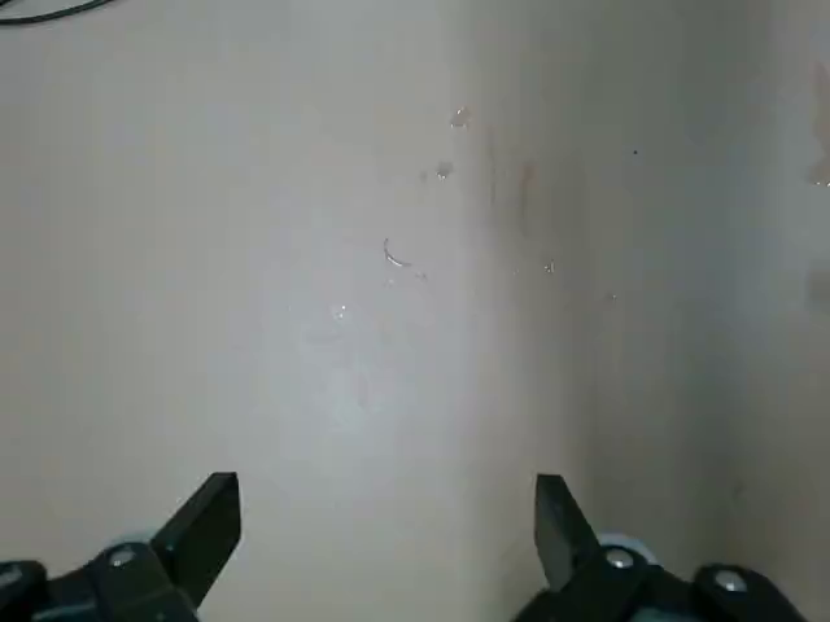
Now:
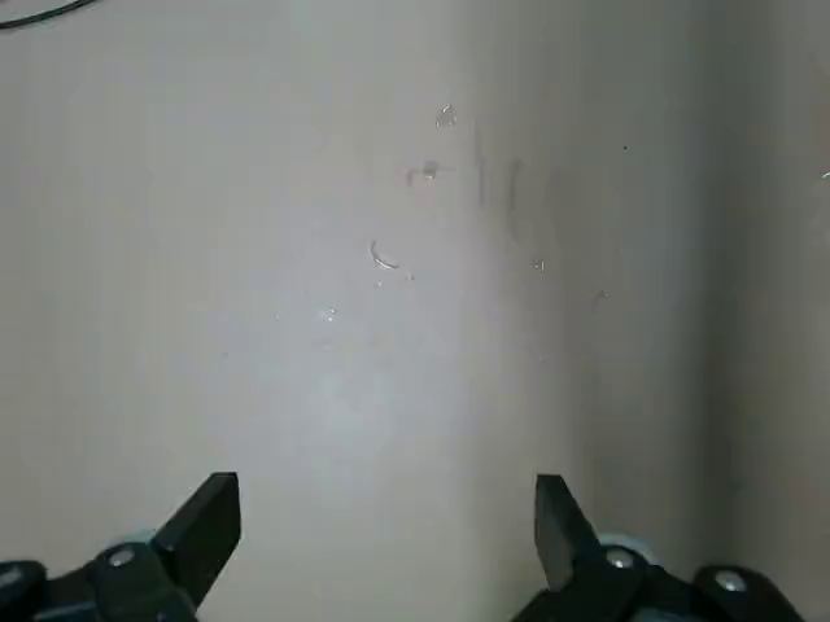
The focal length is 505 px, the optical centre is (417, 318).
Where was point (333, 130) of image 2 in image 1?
[348, 130]
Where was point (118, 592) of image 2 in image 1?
on the gripper
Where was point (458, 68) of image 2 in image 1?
[472, 71]
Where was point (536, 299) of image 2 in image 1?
[544, 300]
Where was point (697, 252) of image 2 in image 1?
[702, 256]
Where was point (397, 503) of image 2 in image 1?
[402, 500]
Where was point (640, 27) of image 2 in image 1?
[650, 36]
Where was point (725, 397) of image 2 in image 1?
[728, 399]
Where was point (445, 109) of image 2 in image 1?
[459, 112]
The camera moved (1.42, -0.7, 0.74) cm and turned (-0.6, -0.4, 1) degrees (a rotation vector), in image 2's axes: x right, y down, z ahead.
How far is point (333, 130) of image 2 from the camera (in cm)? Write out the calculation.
In image 1: (348, 130)
Lens distortion: small
With the camera's turn undone = (348, 130) rotated by (0.6, 0.4, -1) degrees = (348, 125)
Parallax in x = 348 − 333 = 15 px
Pixels from centre = 348 − 417 = -69 px
Depth = (focal length × move right − pixels from centre × move ahead) ÷ parallax = (505 × 1.42 − (-69) × 0.74) ÷ 15 = (717.1 − (-51.06)) ÷ 15 = 768.16 ÷ 15 = 51.2 cm
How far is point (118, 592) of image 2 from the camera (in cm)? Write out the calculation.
In image 1: it moves with the camera, so can't triangulate
Depth ≈ 8.7 cm
